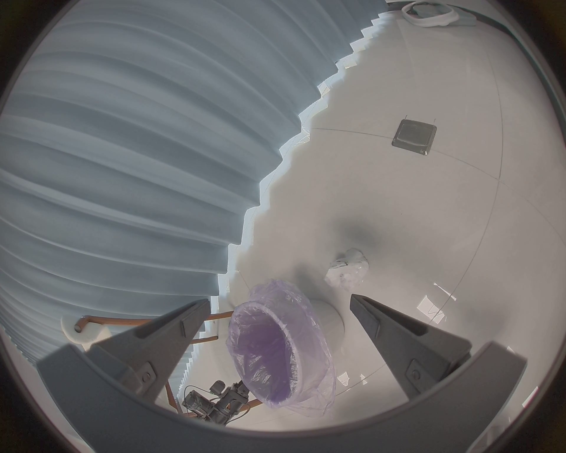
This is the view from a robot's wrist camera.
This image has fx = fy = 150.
Weighing the spot at pixel (251, 104) against the spot at pixel (308, 106) for camera distance, the nearer is the spot at pixel (251, 104).
The vector from the spot at pixel (177, 111) to the spot at pixel (308, 106) has a length of 0.58 metres.
Between the spot at pixel (274, 119) and the spot at pixel (203, 245), the one that comes first in depth is the spot at pixel (274, 119).
The camera sees the spot at pixel (352, 232) at a depth of 0.42 metres.
When the spot at pixel (282, 308) and the spot at pixel (177, 111) are compared by camera distance, the farther is the spot at pixel (177, 111).
